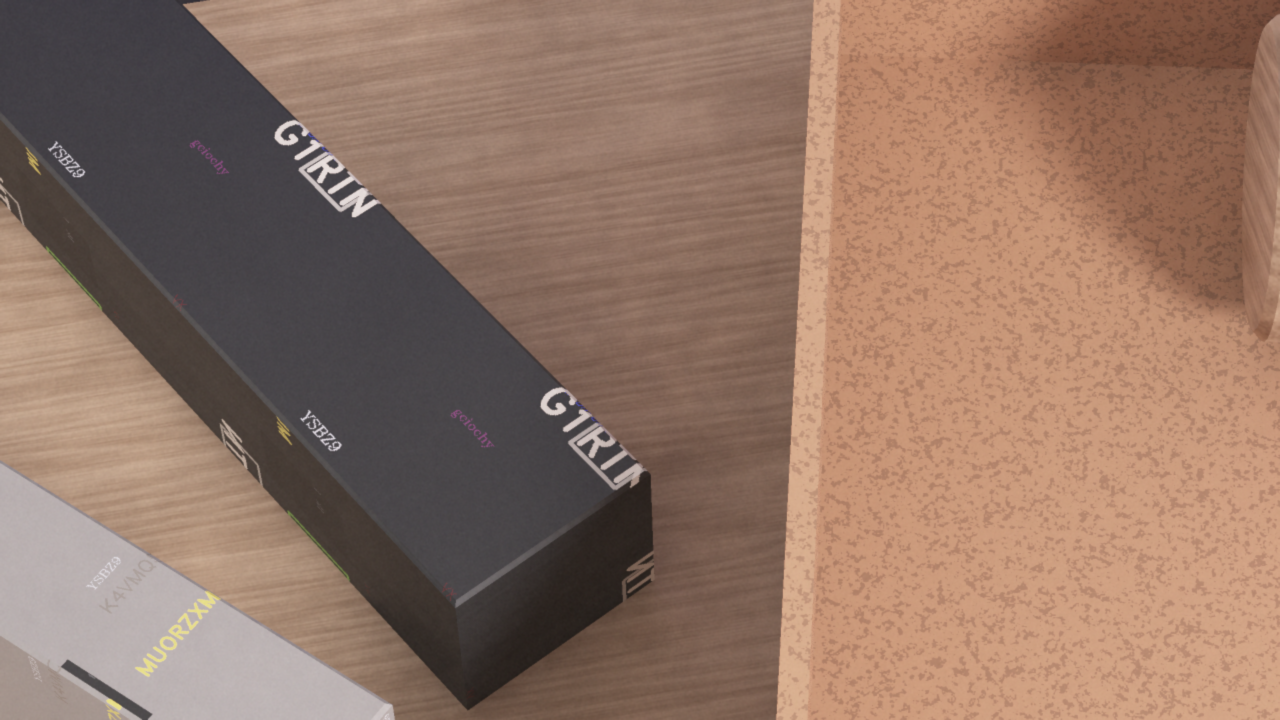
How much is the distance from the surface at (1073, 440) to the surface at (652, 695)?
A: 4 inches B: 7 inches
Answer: A
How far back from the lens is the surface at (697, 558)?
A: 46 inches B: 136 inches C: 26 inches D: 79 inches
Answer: C
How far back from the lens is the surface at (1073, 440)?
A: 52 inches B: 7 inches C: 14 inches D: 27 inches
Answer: D
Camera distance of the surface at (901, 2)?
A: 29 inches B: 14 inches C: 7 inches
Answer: A
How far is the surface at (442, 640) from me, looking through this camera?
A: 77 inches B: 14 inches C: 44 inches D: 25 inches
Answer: D
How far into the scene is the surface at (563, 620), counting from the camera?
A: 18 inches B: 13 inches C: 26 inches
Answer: C
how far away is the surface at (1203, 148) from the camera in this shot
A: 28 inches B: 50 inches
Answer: A
